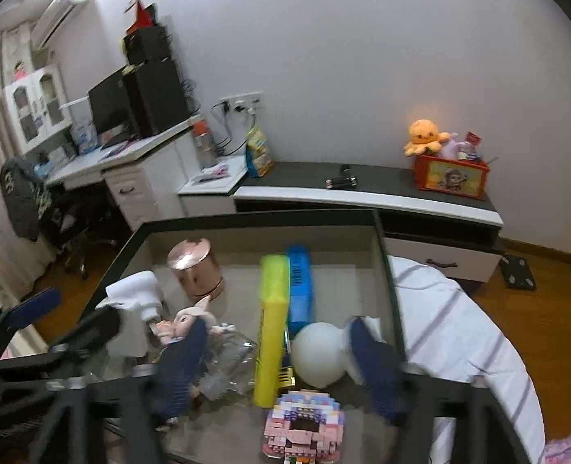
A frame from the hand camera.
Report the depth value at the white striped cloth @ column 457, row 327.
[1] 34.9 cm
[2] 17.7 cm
2
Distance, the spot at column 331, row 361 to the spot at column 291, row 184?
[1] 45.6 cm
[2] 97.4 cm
2
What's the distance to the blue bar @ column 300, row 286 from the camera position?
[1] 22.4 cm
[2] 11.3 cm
1
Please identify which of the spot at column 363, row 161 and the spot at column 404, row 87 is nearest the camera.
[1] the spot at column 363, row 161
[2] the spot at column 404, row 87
2
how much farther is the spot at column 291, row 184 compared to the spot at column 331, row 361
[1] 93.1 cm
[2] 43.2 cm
1
